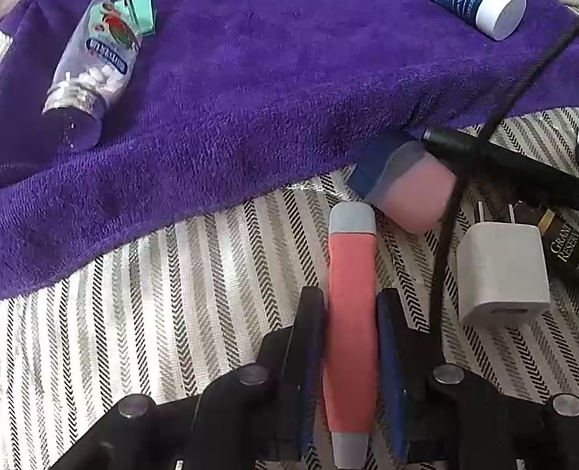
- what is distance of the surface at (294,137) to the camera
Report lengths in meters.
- 0.133 m.
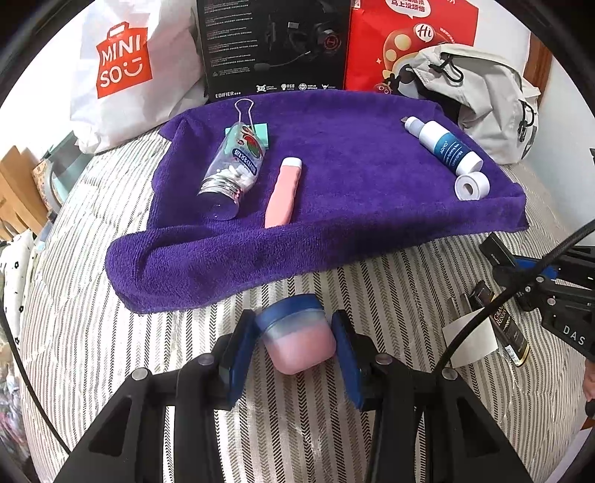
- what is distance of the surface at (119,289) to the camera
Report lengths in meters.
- 0.105 m.
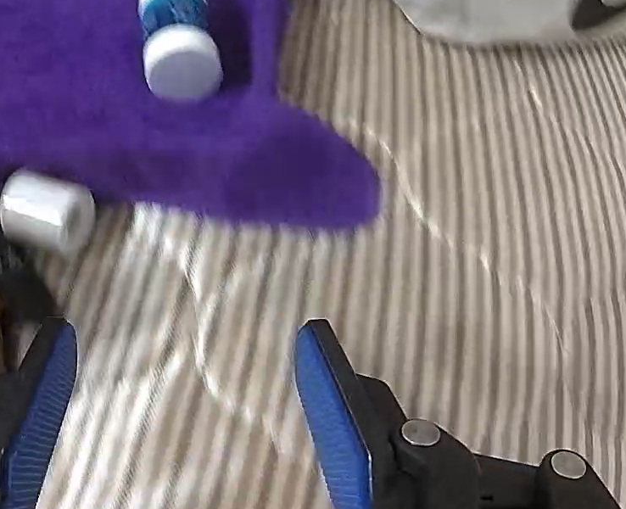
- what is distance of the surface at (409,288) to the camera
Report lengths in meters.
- 0.211 m.
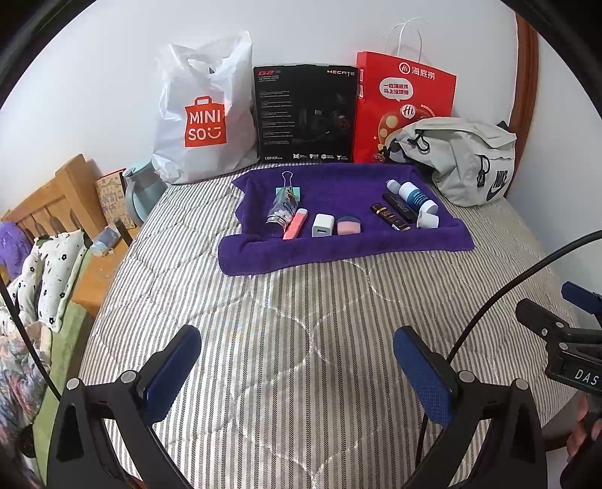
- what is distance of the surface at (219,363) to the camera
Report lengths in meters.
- 0.219 m.
